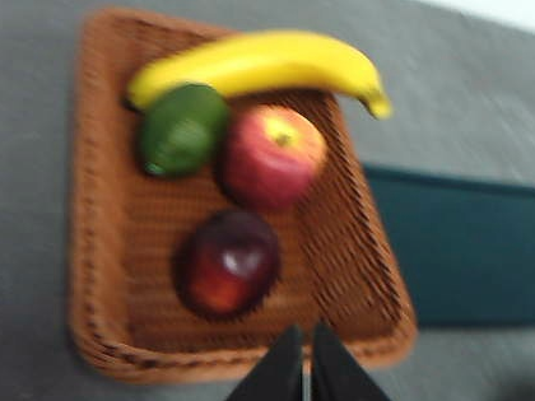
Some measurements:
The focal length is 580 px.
1. To open up the sideways distance to the plum at (228, 261), should the arm shift left or right as seen by the wrist camera?
Right.
2. Zoomed in at the bottom of this image and scrolling up, which of the plum at (228, 261) or the apple at (274, 155) comes into view first?
The plum.
3. Rotate the picture 90 degrees anticlockwise: which edge, bottom or top, is the wicker basket at (101, 217) now closer to?
Bottom.
